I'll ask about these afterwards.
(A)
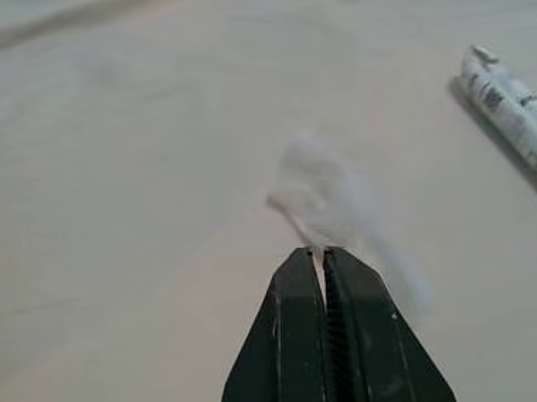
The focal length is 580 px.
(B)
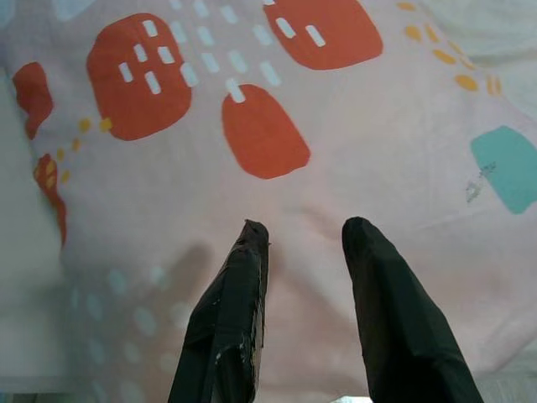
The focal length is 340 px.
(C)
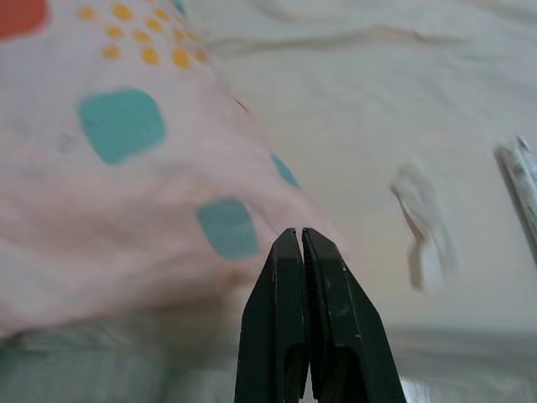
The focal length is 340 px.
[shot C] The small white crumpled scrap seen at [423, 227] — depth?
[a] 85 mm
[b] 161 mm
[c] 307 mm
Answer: c
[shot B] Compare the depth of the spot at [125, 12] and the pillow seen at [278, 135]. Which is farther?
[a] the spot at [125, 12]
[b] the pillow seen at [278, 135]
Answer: a
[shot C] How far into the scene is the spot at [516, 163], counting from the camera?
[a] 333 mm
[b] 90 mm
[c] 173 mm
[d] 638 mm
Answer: a
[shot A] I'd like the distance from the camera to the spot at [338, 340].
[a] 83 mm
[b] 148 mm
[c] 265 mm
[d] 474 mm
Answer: a
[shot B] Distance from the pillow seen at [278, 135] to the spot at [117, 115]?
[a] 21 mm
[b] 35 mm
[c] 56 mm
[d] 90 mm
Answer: d
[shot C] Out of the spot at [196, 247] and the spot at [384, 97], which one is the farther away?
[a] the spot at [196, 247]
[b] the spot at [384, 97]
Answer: b
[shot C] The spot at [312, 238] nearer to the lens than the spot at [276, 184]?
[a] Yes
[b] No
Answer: a
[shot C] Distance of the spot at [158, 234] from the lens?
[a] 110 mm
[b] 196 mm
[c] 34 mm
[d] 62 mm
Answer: b
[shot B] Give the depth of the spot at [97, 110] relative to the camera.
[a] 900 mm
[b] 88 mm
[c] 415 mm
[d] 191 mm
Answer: d
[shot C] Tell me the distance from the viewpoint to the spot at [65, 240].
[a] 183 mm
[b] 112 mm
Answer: a
